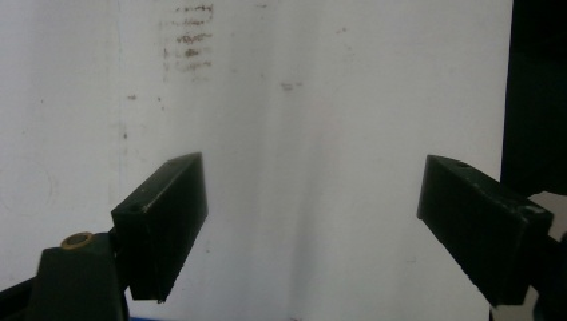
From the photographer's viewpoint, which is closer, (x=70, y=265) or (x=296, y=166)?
(x=70, y=265)

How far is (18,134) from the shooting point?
0.800 feet

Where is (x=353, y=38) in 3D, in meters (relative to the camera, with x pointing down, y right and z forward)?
(-0.093, 0.053, 0.219)

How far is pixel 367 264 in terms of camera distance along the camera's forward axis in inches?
8.89

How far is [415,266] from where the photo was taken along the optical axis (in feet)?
0.733

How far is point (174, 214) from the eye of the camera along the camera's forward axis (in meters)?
0.080

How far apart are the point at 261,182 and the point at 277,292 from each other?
89 millimetres

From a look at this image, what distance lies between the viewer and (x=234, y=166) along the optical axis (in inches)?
9.08

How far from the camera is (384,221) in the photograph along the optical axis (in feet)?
0.733

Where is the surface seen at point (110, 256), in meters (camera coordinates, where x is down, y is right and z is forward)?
(0.020, -0.037, 0.061)

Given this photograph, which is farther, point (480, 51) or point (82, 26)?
point (82, 26)

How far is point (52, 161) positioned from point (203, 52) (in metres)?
0.157

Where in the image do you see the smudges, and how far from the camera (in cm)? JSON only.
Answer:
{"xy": [190, 40], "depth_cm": 22.9}

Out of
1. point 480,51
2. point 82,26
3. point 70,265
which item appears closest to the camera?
point 70,265

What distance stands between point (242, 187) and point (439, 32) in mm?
190

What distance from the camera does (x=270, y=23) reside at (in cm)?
22.4

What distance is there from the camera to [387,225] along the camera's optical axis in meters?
0.224

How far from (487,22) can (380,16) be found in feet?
0.255
